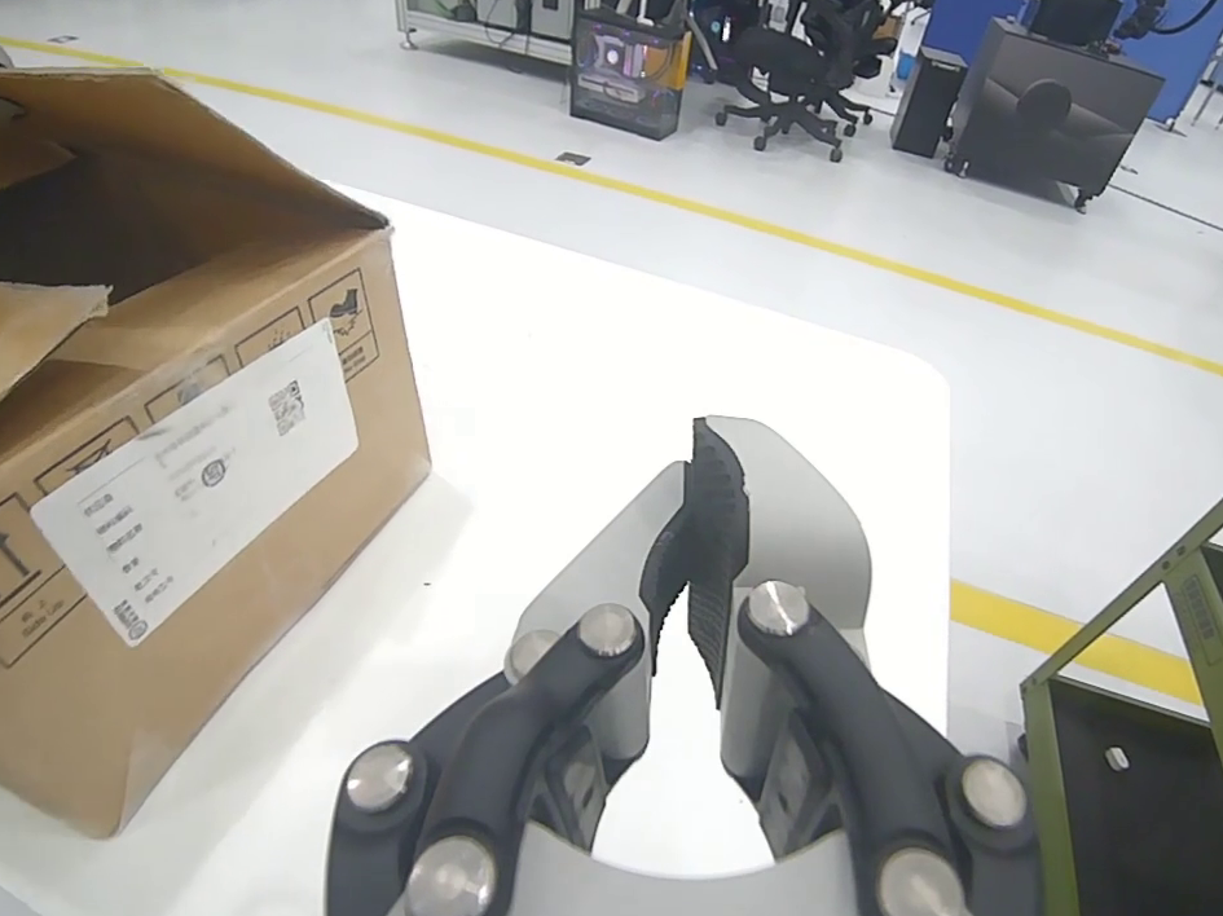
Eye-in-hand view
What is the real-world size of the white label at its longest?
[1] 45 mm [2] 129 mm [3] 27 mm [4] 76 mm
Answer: [2]
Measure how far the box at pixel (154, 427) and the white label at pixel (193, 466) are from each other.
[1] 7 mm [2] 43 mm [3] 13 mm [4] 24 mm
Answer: [4]
